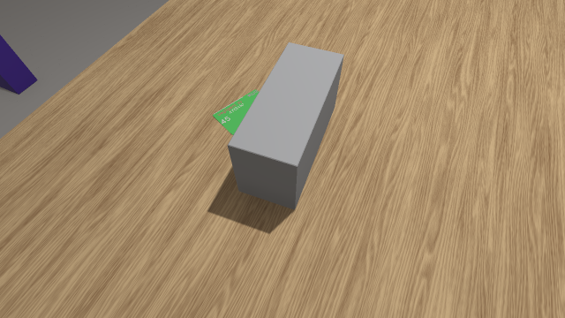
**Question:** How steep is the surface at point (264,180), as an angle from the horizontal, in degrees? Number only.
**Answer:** 90

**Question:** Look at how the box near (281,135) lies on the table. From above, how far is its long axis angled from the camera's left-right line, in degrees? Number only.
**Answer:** 69

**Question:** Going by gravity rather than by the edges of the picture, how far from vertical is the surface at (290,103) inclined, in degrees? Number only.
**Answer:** 90

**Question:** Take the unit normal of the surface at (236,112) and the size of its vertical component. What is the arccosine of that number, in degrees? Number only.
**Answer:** 0

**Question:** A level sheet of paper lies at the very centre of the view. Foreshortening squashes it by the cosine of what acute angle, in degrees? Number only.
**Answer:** 35

